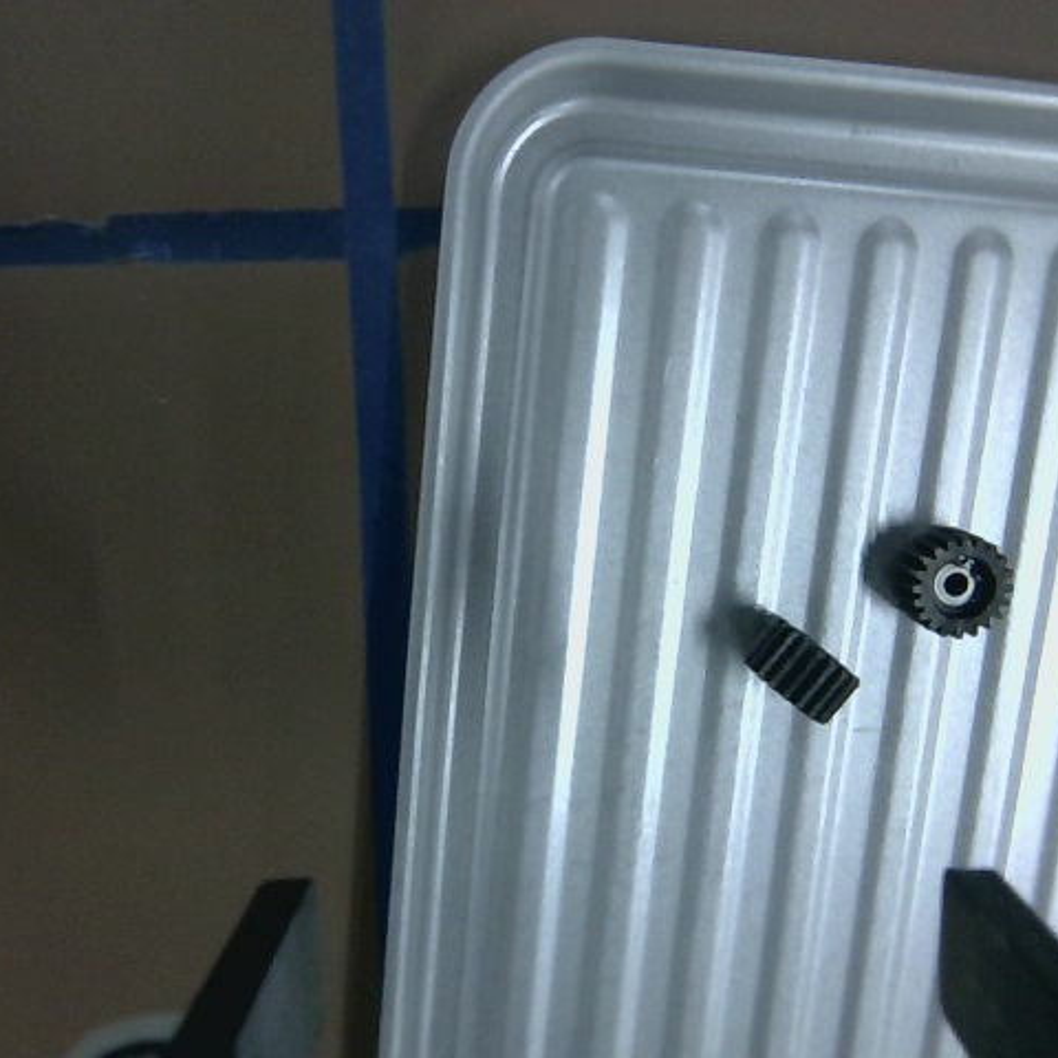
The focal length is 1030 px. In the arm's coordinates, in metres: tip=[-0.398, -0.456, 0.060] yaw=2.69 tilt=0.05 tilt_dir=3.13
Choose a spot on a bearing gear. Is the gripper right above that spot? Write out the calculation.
Bearing gear: at (951, 578)
Going straight down, the gripper lands at: (589, 767)
Gap right in the image ≈ 0.076 m
Gap up in the image ≈ 0.040 m
Image right, in the arm's axes = (cos(yaw), sin(yaw)) = (cos(2.69), sin(2.69)) = (-0.900, 0.436)
Image up, in the arm's axes = (-sin(yaw), cos(yaw)) = (-0.436, -0.900)
Move = gap right × image right + gap up × image up = 0.076 × (-0.900, 0.436) + 0.040 × (-0.436, -0.900) = (-0.086, -0.003) m
Target = tip + move = (-0.398, -0.456) + (-0.086, -0.003) = (-0.484, -0.459) m
Distance to move = √((-0.086)² + (-0.003)²) = 0.086 m
Lined up (within 0.02 m)? 0.086 ≥ 0.02, so no
